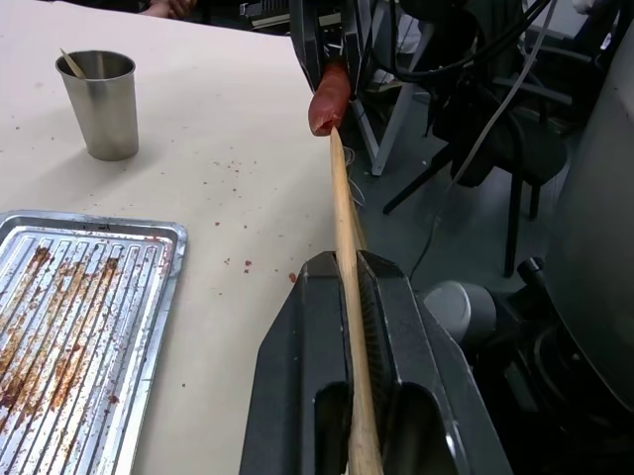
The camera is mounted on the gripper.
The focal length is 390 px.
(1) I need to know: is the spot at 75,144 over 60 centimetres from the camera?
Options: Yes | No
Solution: No
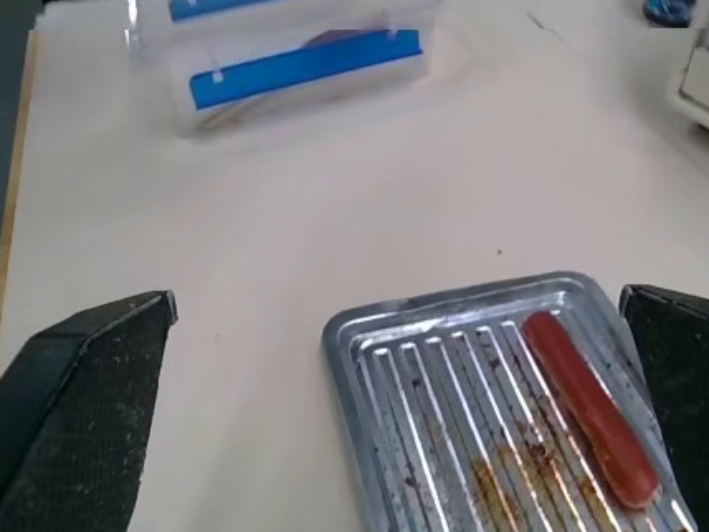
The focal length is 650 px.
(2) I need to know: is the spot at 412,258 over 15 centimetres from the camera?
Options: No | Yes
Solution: Yes
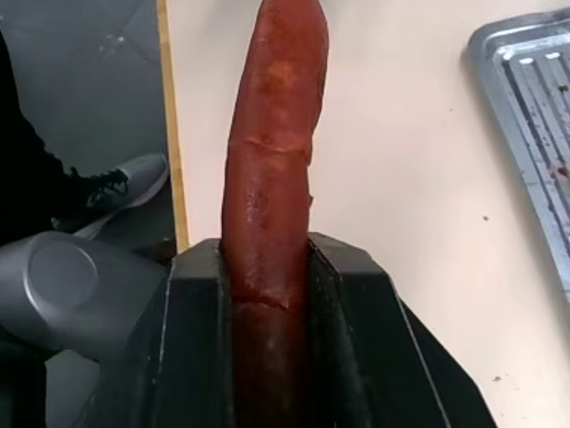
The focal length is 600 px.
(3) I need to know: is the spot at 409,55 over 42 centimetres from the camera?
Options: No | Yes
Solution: No
